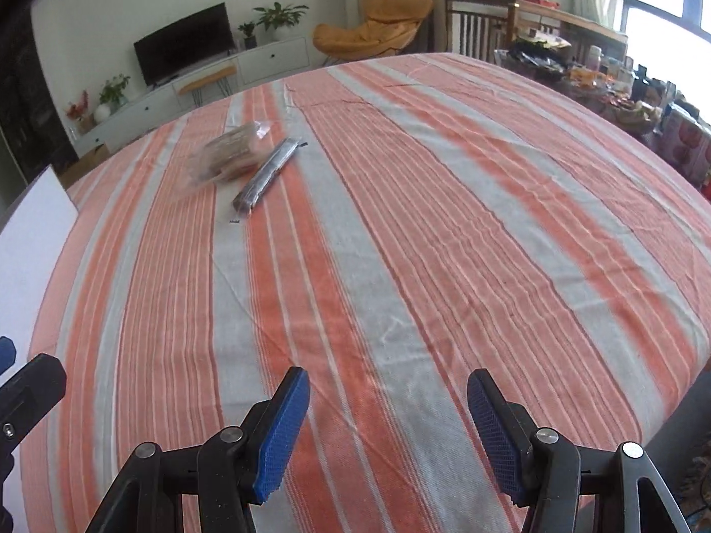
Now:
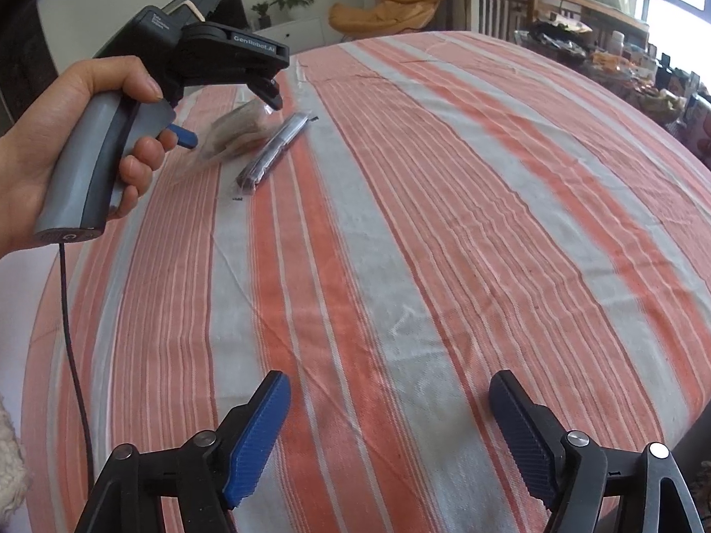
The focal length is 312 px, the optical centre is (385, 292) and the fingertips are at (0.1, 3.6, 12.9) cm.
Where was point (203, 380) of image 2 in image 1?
[208, 389]
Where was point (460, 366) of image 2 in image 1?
[443, 368]
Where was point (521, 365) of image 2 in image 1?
[500, 366]
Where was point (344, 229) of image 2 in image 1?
[335, 249]
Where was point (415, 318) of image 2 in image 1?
[403, 327]
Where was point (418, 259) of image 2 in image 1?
[403, 275]
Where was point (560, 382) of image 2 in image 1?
[537, 380]
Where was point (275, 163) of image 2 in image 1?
[268, 187]
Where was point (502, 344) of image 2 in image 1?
[480, 349]
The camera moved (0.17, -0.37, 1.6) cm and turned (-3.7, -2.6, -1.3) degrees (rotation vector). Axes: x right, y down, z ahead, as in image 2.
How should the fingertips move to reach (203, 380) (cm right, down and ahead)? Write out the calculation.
In image 1: (208, 389)
Lens distortion: significant, but it mostly cancels in the depth
With the camera's turn undone = (208, 389) rotated by (3.7, 2.6, 1.3) degrees = (227, 362)
Shift in x = 227 − 203 = 24 px
Pixels from centre = 227 − 385 = -158 px
Depth = (focal length × move right − pixels from centre × move ahead) ÷ shift = (312 × 0.17 − (-158) × 1.6) ÷ 24 = (53.04 − (-252.8)) ÷ 24 = 305.84 ÷ 24 = 12.7 cm
Right of the camera ≈ -8.7 cm
Down from the camera ≈ 4.2 cm
Offset = (right, down, depth) − fingertips = (-8.7, 4.2, 12.7) − (0.1, 3.6, 12.9) = (-8.8, 0.6, -0.2) cm
Would the fingertips close on that exact spot? no
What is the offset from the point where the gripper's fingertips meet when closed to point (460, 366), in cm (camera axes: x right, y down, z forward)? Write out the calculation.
In image 1: (443, 368)
Lens distortion: small
With the camera's turn undone = (443, 368) rotated by (3.7, 2.6, 1.3) degrees = (455, 349)
Shift in y = 349 − 366 = -17 px
Pixels from centre = 349 − 292 = 57 px
Depth = (focal length × move down − pixels from centre × move ahead) ÷ shift = (312 × (-0.37) − 57 × 1.6) ÷ (-17) = (-115.44 − 91.2) ÷ (-17) = -206.64 ÷ (-17) = 12.2 cm
Right of the camera ≈ 3.0 cm
Down from the camera ≈ 3.0 cm
Offset = (right, down, depth) − fingertips = (3.0, 3.0, 12.2) − (0.1, 3.6, 12.9) = (2.9, -0.6, -0.7) cm
Would the fingertips close on that exact spot? maybe
